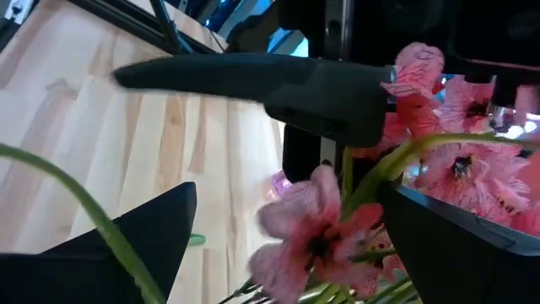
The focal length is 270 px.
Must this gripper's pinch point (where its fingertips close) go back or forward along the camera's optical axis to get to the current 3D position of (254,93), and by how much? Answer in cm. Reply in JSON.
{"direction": "back", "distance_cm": 3.7}

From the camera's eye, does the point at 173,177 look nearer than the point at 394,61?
No

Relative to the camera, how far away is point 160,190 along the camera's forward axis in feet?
1.411

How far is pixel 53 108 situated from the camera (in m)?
0.380

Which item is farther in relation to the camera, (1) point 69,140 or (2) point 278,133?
(2) point 278,133

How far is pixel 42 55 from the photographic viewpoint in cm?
40.7

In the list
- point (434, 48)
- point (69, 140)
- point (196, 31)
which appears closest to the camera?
point (434, 48)

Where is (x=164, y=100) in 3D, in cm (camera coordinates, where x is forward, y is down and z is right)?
(52.7, -9.4, -20.1)

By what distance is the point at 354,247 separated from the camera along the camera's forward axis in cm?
10.7

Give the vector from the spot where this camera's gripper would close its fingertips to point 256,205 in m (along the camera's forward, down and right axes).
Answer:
(0.446, 0.094, -0.036)

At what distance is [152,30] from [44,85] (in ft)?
0.848

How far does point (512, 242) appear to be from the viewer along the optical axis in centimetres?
6.2

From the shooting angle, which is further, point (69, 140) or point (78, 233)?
point (69, 140)

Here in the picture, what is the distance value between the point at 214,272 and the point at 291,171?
13.44 inches

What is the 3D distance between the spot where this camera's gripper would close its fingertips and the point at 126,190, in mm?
359

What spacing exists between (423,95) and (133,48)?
22.98 inches

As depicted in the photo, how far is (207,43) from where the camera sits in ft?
2.330

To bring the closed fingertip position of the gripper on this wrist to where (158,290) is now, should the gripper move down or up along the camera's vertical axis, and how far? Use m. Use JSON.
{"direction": "down", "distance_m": 0.020}

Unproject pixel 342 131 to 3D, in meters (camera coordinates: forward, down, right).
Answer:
(0.087, -0.006, 0.023)

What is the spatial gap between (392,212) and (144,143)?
0.433 metres

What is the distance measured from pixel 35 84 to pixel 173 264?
438mm

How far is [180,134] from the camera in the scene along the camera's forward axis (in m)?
0.514

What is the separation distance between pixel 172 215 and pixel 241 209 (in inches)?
17.75

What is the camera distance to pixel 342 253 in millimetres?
107

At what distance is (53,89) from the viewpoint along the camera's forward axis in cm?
39.4

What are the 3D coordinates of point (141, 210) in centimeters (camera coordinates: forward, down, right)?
(7.8, 1.7, -3.6)

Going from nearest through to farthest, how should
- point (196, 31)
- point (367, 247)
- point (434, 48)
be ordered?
point (434, 48) < point (367, 247) < point (196, 31)
